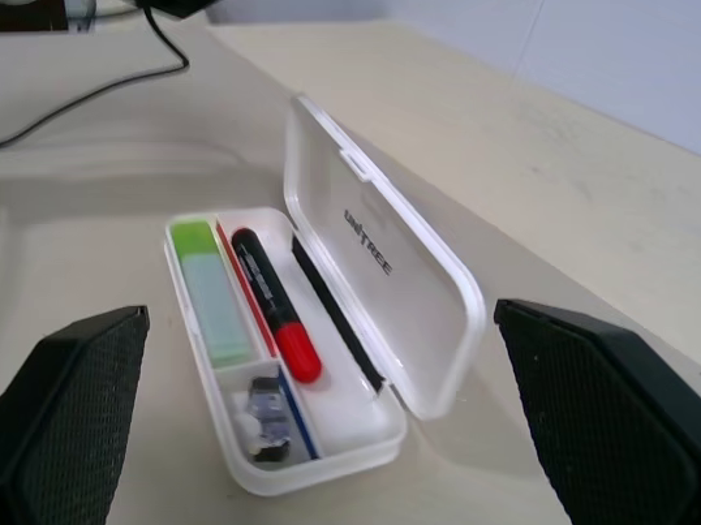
<question>If paint floods the photo upward from the bottom, does the pale green marker at (227, 341) stay clear of it longer than the lid?</question>
<answer>no</answer>
<question>Taking image rows numbered from the bottom, is the row of the red marker at (293, 341) minus the row of the lid positive or negative?</question>
<answer>negative</answer>
<question>If the pale green marker at (227, 341) is handed over to where the lid sits, which way does it travel in the image, right or left?</question>
<answer>right</answer>
<question>In a frame centered on the lid with image x pointing right, is the x coordinate of the pale green marker at (227, 341) positive or negative?</question>
<answer>negative</answer>
